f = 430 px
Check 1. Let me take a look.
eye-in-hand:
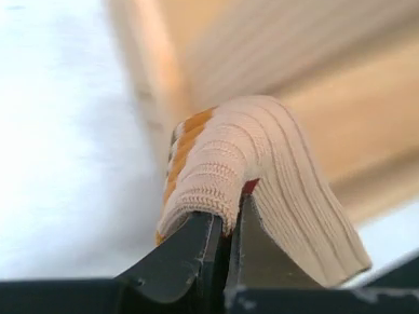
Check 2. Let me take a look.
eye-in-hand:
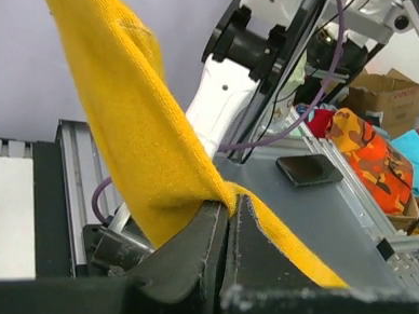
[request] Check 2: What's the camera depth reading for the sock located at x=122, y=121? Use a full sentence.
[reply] From the look of it, the sock located at x=122, y=121 is 132 mm from the camera.
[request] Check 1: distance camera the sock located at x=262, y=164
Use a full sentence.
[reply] The sock located at x=262, y=164 is at a depth of 144 mm.
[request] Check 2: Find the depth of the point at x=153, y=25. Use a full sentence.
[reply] The point at x=153, y=25 sits 604 mm from the camera.
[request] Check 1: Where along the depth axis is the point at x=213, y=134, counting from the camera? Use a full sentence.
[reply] The camera's distance to the point at x=213, y=134 comes out to 144 mm.
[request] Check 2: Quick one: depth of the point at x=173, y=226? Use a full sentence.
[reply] The range from the camera to the point at x=173, y=226 is 139 mm.
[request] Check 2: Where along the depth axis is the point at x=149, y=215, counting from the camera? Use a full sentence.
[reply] The point at x=149, y=215 appears at a camera distance of 141 mm.
